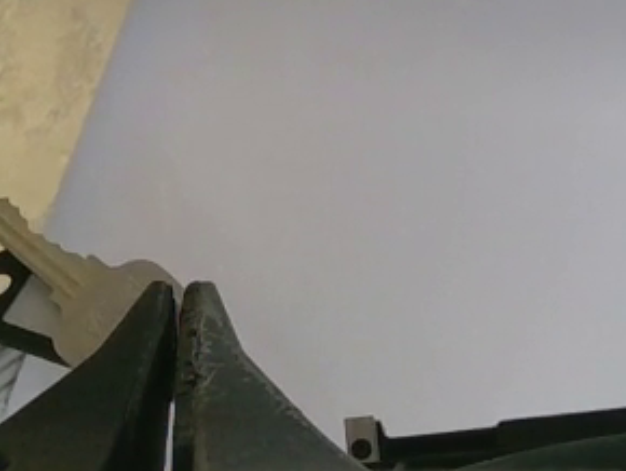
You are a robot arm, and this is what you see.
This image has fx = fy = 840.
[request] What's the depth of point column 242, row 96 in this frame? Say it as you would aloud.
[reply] eighty-one centimetres
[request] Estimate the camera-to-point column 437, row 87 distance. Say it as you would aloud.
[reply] seventy-nine centimetres
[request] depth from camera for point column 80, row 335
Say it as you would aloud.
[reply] fifteen centimetres
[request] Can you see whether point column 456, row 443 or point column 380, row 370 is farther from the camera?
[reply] point column 380, row 370
